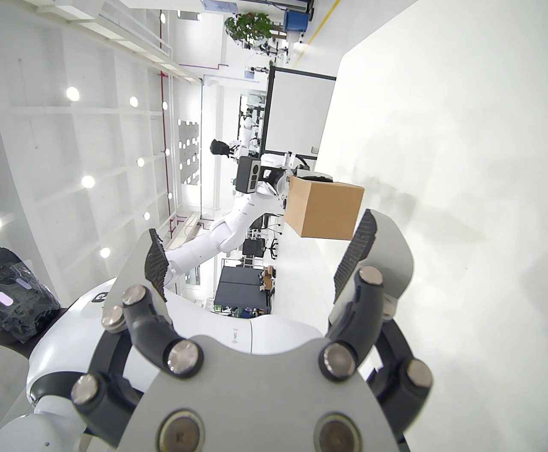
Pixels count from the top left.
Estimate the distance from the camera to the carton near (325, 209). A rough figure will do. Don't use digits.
Twenty-nine centimetres
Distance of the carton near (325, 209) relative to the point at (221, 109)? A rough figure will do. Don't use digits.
Seven hundred thirty-five centimetres
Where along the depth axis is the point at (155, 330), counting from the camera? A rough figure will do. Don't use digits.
Seven centimetres
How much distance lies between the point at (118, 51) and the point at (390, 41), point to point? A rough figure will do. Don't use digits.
Six hundred thirty centimetres
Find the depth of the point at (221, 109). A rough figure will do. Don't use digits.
Six hundred fifty-five centimetres
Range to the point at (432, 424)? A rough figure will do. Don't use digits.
Twenty-one centimetres
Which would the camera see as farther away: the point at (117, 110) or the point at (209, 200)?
The point at (209, 200)
